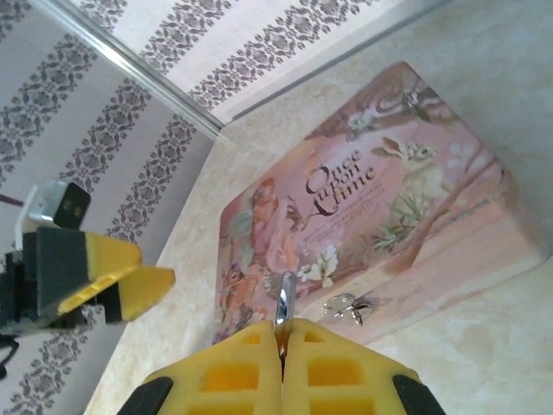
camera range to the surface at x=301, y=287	24 centimetres.
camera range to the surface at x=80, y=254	23 centimetres.
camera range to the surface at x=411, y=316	25 centimetres.
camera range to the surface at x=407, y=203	21 centimetres.
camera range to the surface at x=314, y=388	6 centimetres.
